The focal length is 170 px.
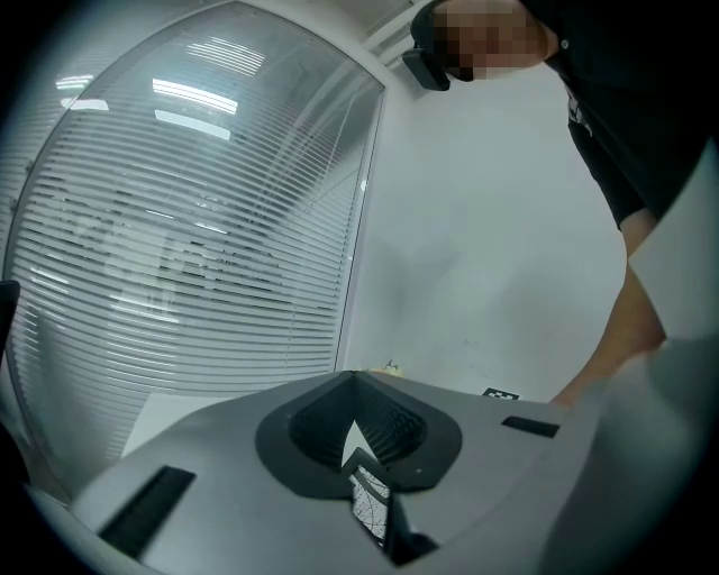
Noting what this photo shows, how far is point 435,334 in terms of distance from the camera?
576 millimetres

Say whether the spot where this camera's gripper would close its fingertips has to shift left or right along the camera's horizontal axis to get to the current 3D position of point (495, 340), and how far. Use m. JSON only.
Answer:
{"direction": "right", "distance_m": 0.428}

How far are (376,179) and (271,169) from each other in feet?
1.39

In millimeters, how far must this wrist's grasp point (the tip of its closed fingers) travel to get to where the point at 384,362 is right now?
617

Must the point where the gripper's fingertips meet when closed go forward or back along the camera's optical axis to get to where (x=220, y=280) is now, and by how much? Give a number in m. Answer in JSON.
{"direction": "forward", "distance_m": 0.232}

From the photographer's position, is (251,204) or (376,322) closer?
(251,204)

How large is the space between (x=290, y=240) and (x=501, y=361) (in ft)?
2.42

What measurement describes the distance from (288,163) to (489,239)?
710mm

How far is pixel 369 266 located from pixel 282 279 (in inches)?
12.93

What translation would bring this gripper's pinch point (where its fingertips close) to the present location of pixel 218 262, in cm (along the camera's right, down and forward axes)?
(-34.4, -11.5, 22.7)

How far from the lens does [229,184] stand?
33.4cm

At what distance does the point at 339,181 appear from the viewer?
0.55 m

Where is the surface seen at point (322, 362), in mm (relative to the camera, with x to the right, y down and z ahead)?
(-115, 243, 519)

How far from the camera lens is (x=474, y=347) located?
0.48m

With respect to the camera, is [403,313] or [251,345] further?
[403,313]

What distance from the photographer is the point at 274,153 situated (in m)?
0.40

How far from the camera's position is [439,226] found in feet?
2.05

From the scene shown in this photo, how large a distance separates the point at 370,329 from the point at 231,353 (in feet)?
1.50

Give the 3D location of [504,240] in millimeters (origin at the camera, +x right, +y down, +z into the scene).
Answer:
(498, -160, 458)

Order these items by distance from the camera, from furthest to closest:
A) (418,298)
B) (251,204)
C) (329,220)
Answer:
1. (418,298)
2. (329,220)
3. (251,204)

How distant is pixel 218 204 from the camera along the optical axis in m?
0.32

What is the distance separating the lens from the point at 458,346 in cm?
51.3

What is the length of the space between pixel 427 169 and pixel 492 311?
0.70m

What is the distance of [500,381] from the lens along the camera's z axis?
39.7 cm

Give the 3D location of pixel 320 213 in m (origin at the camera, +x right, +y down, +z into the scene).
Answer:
(-0.121, -0.239, 0.514)

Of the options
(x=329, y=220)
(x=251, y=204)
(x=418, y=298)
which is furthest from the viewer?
(x=418, y=298)

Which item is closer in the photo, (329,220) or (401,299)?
(329,220)
